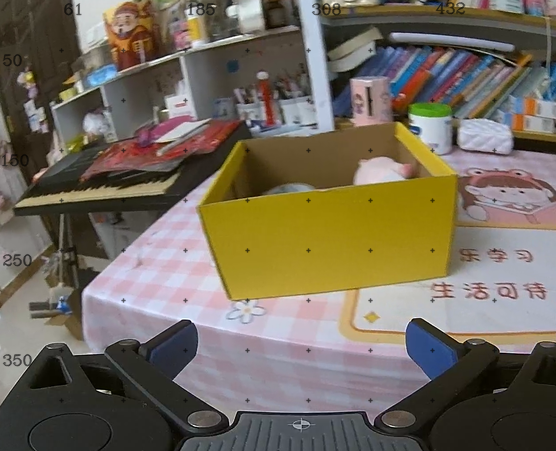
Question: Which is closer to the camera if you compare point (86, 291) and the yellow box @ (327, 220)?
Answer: The yellow box @ (327, 220)

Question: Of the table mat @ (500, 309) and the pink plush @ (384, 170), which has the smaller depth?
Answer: The table mat

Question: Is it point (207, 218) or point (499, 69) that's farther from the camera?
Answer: Point (499, 69)

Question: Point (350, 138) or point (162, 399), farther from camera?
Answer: Point (350, 138)

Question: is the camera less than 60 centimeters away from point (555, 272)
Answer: Yes

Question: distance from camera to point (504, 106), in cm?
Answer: 64.4 centimeters

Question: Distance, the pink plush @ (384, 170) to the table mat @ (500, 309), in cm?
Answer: 20.6 centimeters

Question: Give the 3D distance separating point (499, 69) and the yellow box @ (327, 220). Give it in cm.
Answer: 70.5 centimeters

